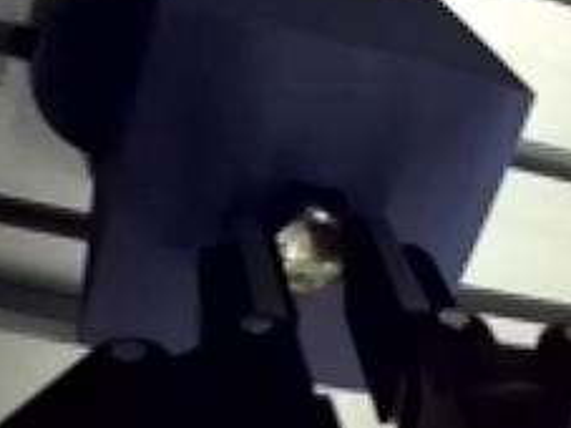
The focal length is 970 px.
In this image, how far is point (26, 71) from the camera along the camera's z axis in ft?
0.784

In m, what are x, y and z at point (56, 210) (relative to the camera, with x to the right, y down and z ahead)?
(-0.065, -0.001, 0.269)

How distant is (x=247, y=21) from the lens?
0.166 metres

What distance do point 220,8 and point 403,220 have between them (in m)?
0.055

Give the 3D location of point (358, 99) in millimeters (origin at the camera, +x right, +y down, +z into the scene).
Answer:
(13, -21, 175)

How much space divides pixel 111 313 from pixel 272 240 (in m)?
0.040

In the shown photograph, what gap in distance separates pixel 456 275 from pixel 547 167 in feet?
0.322

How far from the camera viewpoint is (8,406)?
0.280 m

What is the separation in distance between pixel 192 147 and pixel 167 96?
11 millimetres

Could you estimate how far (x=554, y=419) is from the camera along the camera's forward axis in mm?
112

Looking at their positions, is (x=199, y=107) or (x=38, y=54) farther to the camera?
(x=38, y=54)

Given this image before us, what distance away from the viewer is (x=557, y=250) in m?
0.290

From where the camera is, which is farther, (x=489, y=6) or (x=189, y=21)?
(x=489, y=6)

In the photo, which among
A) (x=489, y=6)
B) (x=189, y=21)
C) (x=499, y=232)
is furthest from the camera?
(x=499, y=232)

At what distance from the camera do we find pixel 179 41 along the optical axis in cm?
16.5

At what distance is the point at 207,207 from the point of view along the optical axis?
0.181m

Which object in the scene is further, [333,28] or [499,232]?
[499,232]

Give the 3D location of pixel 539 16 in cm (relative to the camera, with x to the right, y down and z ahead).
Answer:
(6.9, -5.2, 25.0)

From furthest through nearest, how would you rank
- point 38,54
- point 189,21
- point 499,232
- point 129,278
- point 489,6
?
point 499,232 > point 489,6 > point 38,54 > point 129,278 > point 189,21

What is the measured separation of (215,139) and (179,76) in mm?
14

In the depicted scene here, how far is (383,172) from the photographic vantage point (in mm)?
183

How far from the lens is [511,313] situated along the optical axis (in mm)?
305

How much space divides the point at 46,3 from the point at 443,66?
0.350 feet
